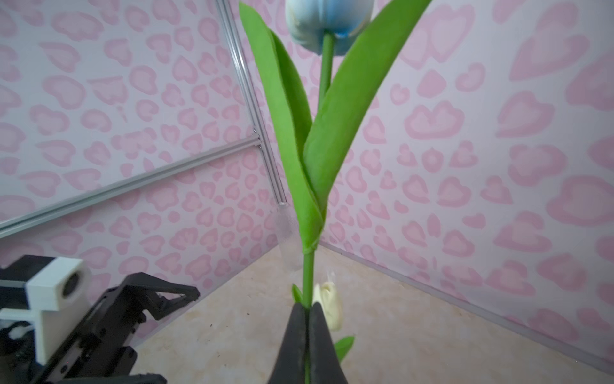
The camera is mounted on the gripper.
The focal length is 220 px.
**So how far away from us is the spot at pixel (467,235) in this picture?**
About 17.0 inches.

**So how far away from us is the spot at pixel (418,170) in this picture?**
About 18.0 inches.

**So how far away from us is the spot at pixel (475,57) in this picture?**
About 12.9 inches.

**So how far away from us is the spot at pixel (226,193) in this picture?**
About 31.4 inches.

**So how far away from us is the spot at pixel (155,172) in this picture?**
About 24.4 inches.

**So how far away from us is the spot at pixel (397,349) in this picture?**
About 16.6 inches.

